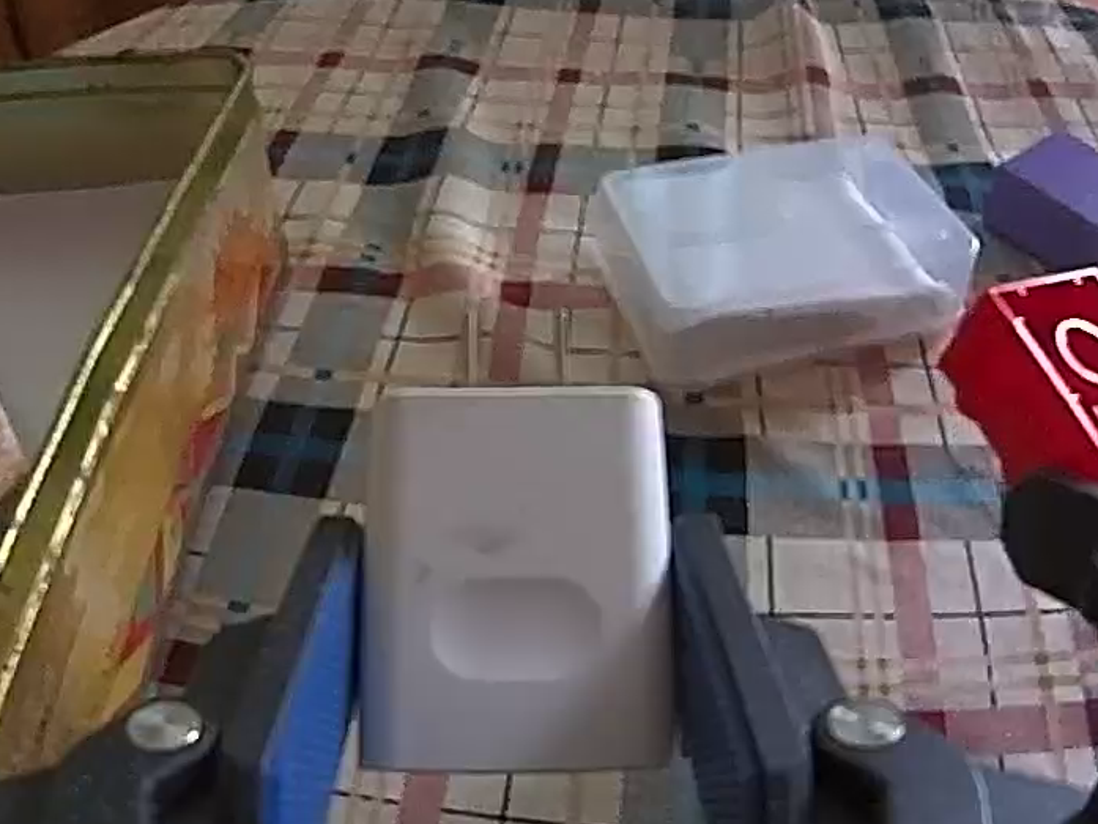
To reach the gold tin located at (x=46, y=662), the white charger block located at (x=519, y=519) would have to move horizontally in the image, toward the left.
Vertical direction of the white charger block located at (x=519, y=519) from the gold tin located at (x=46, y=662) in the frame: up
